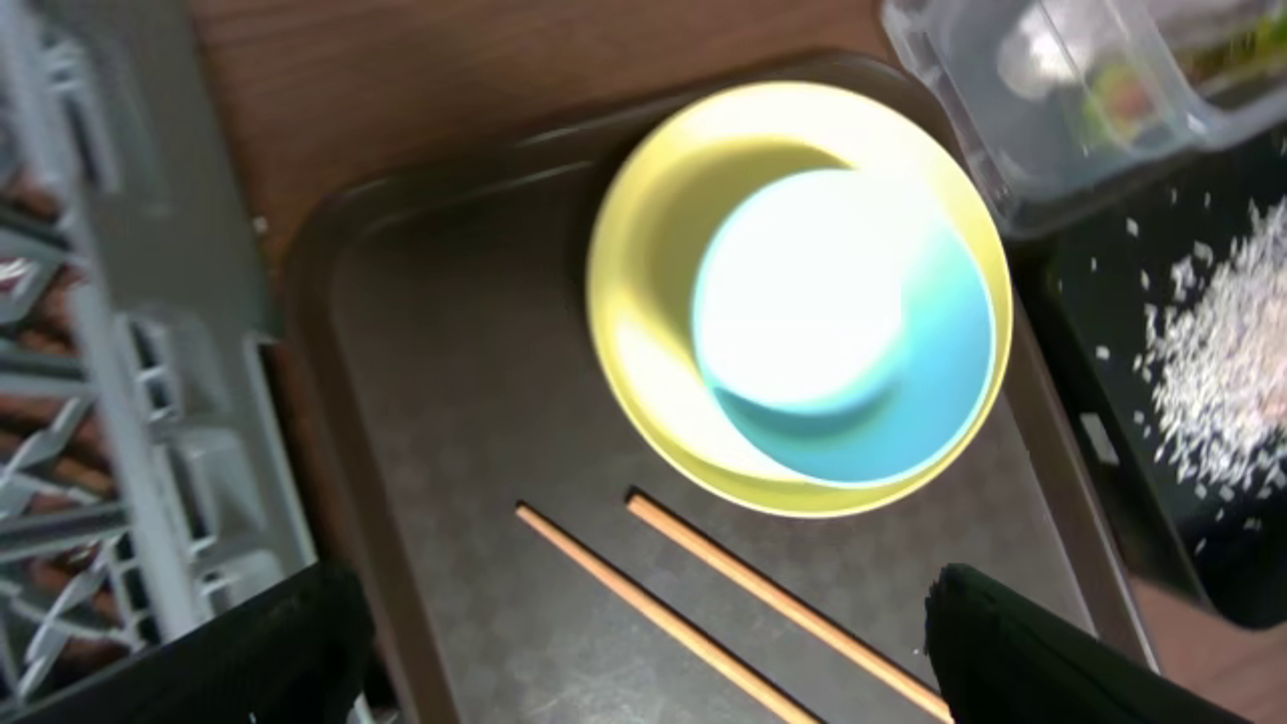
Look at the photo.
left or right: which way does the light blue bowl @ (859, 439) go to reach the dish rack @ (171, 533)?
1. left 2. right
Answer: 1
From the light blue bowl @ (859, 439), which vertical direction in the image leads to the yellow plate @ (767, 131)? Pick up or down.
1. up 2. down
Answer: 1
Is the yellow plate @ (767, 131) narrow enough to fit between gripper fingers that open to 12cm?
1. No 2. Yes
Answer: 1
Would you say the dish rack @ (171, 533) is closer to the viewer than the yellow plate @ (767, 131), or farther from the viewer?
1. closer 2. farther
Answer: 1
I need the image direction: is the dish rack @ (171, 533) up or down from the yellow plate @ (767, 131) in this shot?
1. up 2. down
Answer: 2
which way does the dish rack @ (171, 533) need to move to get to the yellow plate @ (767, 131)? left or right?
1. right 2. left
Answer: 1
